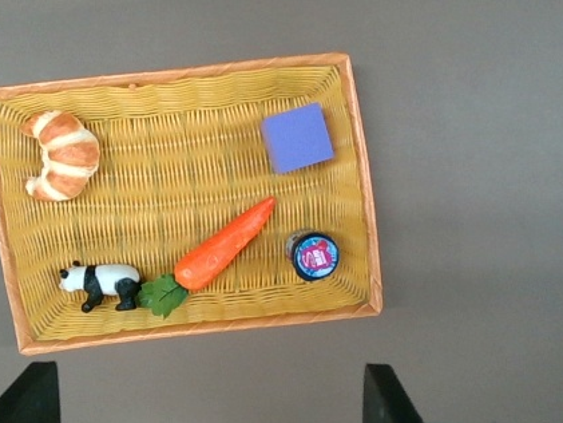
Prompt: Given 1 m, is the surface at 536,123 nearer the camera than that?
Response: Yes.

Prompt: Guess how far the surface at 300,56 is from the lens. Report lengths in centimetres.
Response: 54.5 cm.

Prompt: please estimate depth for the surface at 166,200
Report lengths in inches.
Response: 23.5 in.

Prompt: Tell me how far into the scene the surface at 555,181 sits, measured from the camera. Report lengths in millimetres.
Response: 648 mm.

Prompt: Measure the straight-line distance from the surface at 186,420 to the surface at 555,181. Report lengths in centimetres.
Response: 52.9 cm.

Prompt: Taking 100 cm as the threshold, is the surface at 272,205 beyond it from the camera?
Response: No.

